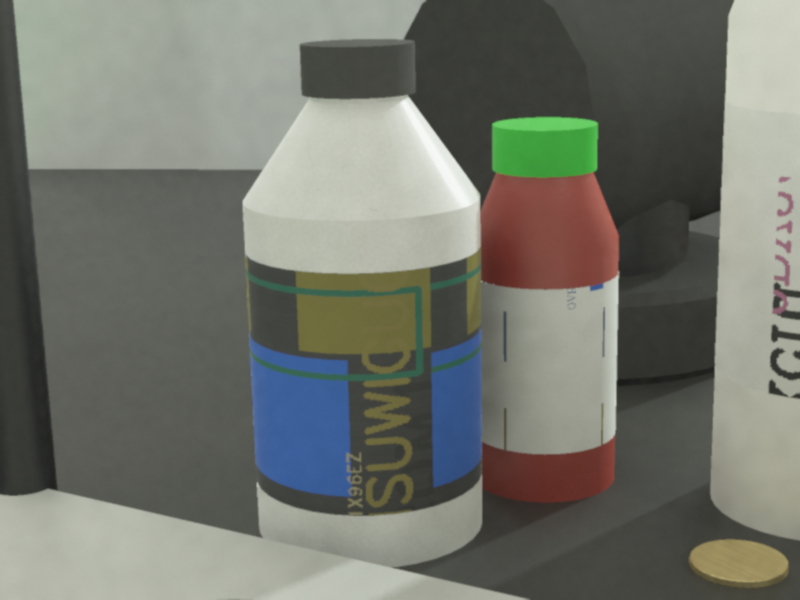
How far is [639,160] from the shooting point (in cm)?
48.6

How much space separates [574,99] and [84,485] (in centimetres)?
20.8

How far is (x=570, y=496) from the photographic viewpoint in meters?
0.397

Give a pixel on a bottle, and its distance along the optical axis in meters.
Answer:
(547,315), 0.382 meters

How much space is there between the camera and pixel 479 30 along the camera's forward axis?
1.627 ft

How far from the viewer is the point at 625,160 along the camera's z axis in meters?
0.480

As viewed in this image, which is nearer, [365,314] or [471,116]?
[365,314]

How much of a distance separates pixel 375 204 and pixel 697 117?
206mm

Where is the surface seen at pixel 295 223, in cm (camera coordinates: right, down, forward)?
(-2.6, -1.9, 33.7)

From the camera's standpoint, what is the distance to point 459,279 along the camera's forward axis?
0.349 meters

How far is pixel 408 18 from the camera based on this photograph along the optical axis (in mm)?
971

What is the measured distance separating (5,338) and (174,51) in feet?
2.180

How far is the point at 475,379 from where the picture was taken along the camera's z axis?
36.4 cm

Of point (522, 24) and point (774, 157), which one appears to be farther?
point (522, 24)

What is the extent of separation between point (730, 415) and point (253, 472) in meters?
0.147

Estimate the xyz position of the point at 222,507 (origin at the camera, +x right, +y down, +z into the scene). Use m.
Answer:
(-0.052, 0.061, 0.398)

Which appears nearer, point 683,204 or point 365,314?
point 365,314

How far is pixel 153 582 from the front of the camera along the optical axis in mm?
326
